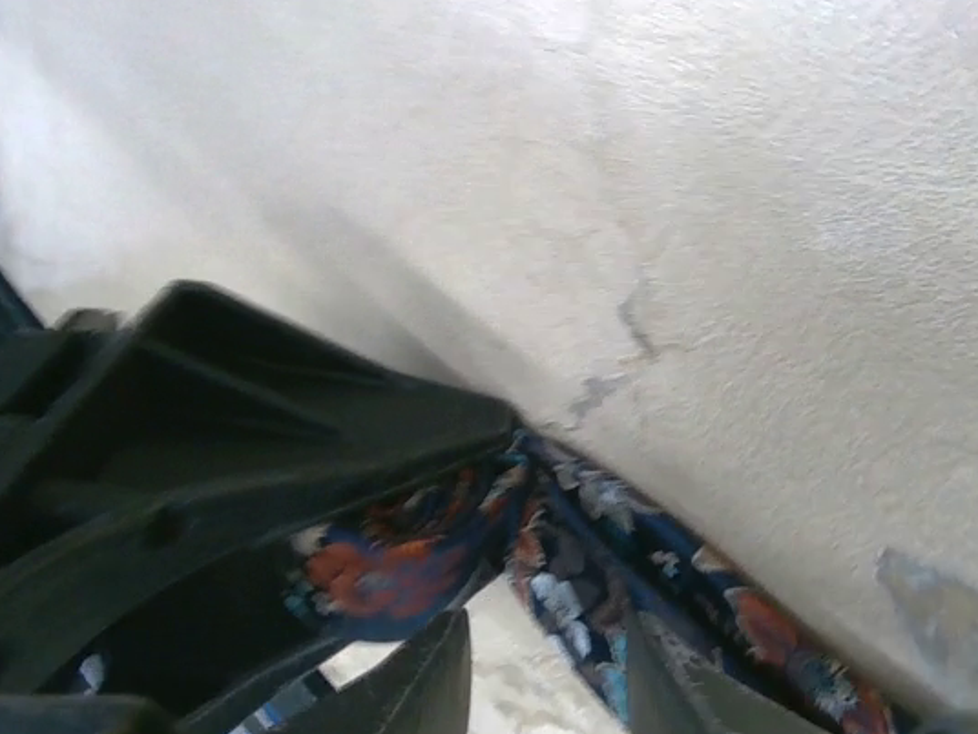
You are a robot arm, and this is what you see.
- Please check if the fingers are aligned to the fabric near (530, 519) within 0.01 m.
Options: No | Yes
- No
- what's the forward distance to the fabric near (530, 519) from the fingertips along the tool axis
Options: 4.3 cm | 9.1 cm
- 4.3 cm
